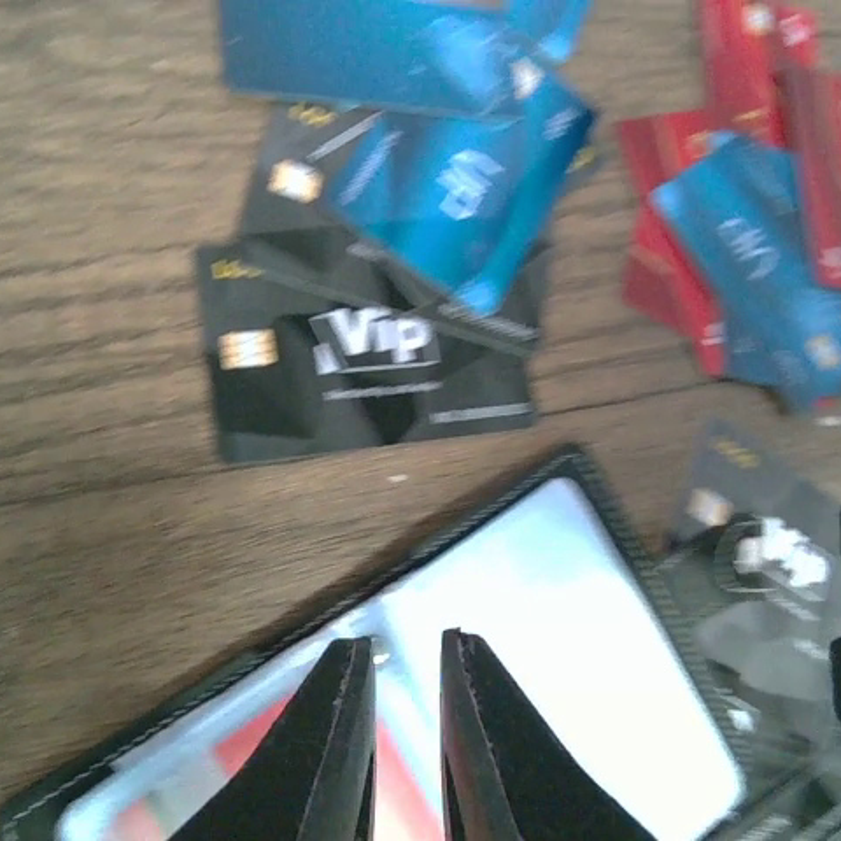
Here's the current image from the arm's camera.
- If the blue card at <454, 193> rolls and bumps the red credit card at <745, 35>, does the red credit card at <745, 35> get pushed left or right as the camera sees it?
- right
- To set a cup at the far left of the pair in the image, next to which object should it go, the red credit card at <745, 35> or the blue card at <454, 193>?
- the blue card
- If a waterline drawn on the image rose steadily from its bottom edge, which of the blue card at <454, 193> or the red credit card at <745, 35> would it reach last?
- the red credit card
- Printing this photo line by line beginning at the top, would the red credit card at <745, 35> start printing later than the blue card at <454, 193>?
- no
